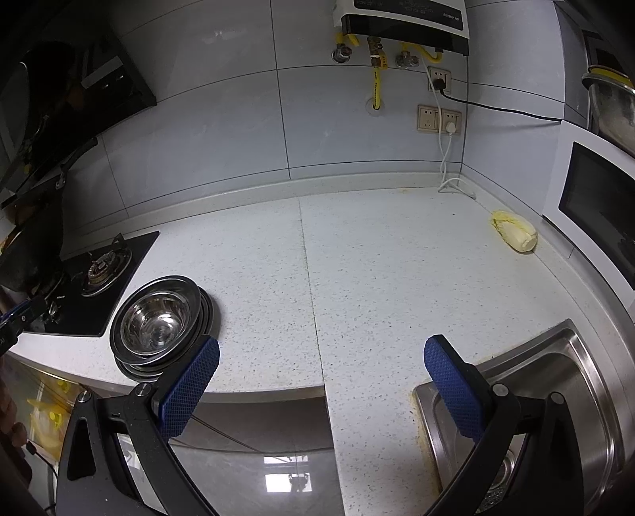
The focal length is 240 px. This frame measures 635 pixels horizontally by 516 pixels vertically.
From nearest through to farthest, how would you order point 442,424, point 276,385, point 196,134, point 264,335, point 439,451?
point 439,451 → point 442,424 → point 276,385 → point 264,335 → point 196,134

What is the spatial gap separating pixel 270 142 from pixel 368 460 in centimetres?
71.1

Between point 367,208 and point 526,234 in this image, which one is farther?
point 367,208

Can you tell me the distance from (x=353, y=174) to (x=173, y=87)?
1.961 ft

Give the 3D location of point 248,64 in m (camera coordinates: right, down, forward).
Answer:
(-0.183, -0.525, 0.445)

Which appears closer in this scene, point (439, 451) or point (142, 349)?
point (439, 451)

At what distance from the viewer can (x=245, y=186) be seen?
2.208 feet

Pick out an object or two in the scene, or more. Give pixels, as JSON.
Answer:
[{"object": "sink", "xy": [576, 377]}]

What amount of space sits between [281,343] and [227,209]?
0.506 m

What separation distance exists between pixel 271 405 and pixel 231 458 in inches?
30.92

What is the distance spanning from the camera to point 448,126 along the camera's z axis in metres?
0.593

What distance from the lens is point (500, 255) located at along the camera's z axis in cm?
43.8

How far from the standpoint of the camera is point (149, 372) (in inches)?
10.09

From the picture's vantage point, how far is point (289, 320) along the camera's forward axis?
14.13 inches

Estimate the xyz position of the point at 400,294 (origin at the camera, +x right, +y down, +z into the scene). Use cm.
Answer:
(13.3, 4.3, 38.2)

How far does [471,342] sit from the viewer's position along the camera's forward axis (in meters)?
0.294

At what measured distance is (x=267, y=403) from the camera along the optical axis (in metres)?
0.334

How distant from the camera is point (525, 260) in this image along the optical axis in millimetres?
417
